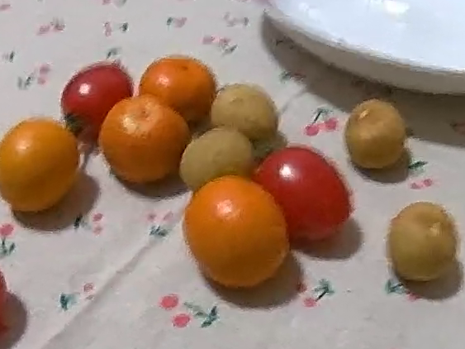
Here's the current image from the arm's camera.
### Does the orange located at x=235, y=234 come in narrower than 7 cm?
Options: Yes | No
Yes

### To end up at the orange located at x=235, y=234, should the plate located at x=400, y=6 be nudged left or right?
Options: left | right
left

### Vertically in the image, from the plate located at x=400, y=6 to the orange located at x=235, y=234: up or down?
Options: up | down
down

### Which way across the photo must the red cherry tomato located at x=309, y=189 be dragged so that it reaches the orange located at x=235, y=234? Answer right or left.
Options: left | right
left

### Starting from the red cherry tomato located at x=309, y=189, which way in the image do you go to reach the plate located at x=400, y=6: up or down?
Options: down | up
up

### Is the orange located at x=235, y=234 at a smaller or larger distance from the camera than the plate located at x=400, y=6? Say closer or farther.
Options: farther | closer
closer

